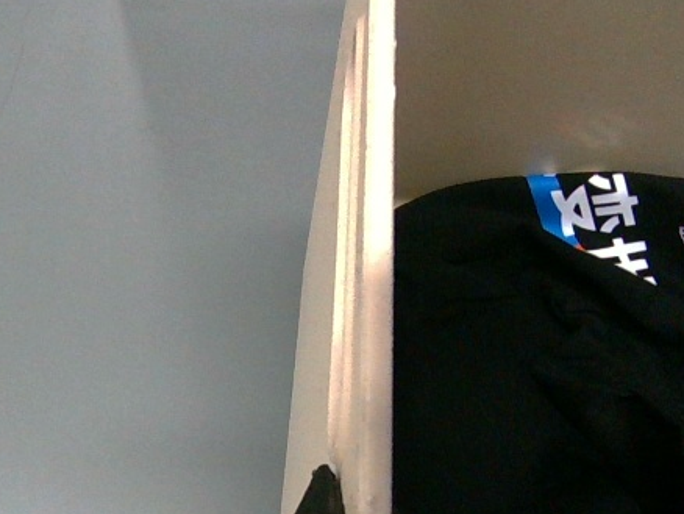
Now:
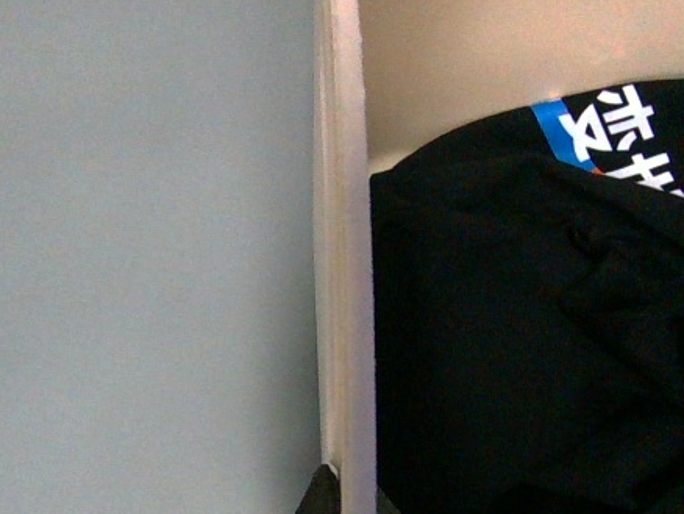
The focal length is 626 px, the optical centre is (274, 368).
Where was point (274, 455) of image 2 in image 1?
out of view
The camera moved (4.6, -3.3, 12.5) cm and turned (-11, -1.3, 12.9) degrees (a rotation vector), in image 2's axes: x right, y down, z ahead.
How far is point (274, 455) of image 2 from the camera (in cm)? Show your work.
Same point in image 1: out of view, so can't triangulate
Estimated depth ≈ 30.5 cm
